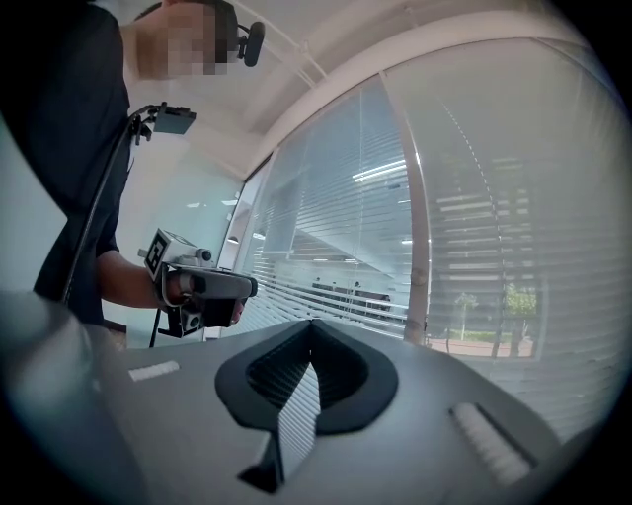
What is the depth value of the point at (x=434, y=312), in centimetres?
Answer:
21.0 cm
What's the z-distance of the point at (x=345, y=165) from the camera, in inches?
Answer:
20.2 in
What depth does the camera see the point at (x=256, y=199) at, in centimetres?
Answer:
106.5 cm
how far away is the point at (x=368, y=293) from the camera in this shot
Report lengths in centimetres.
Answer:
32.8 cm
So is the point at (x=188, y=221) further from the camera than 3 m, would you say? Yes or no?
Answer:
No
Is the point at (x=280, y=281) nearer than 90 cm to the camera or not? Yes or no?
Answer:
Yes
